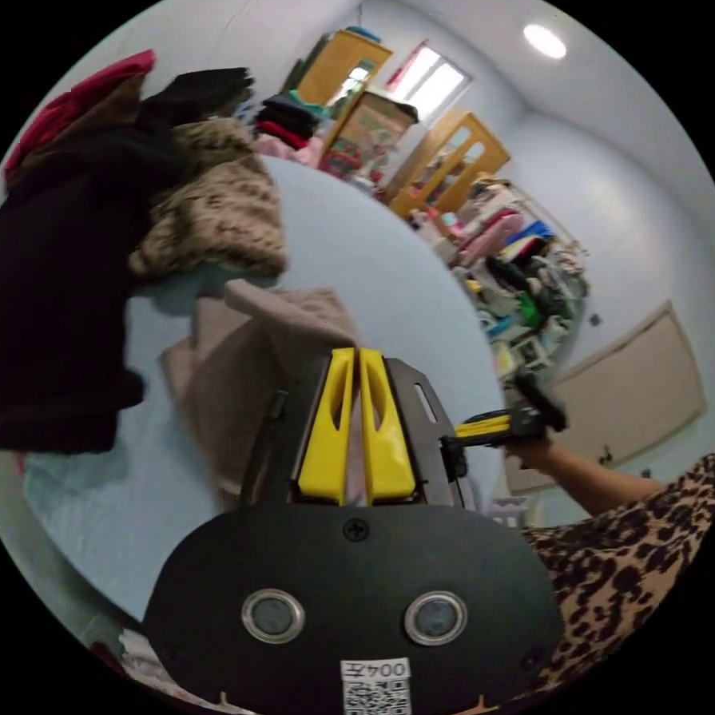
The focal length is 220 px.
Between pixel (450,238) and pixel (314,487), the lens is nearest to pixel (314,487).
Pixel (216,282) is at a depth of 30 centimetres.
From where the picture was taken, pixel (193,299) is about 27 centimetres away.
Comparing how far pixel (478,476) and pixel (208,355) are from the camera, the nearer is pixel (208,355).
